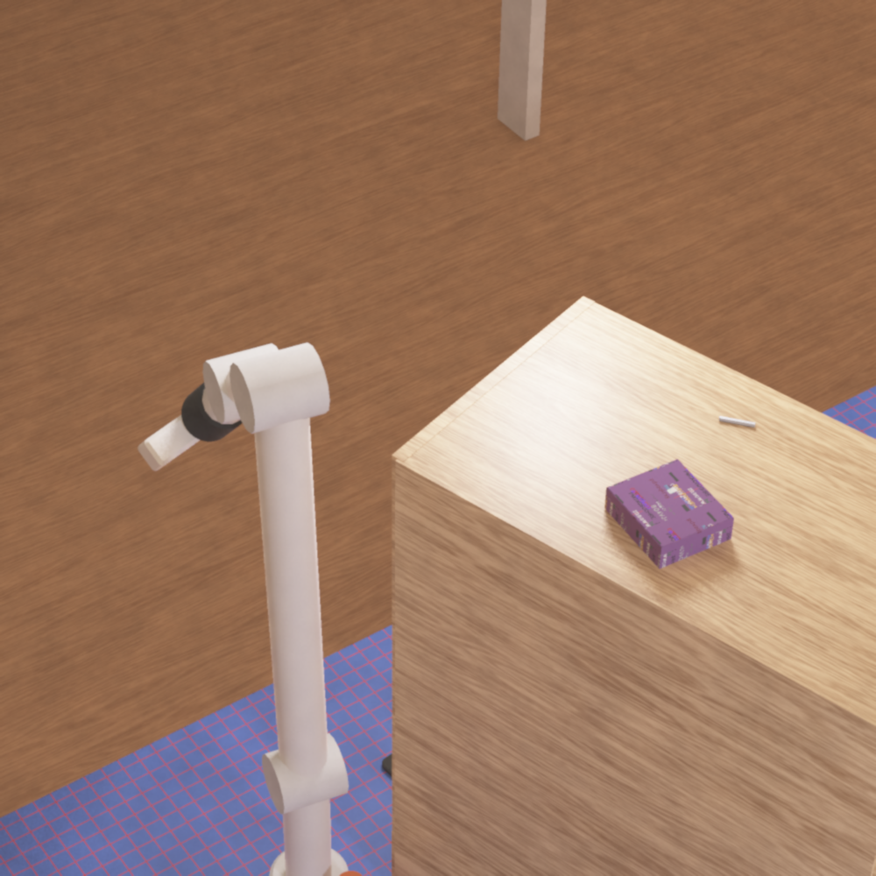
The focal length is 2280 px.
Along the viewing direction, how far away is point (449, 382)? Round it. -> 416 centimeters.
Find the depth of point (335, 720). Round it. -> 264 centimeters.
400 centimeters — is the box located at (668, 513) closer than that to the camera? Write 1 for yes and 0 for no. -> 1
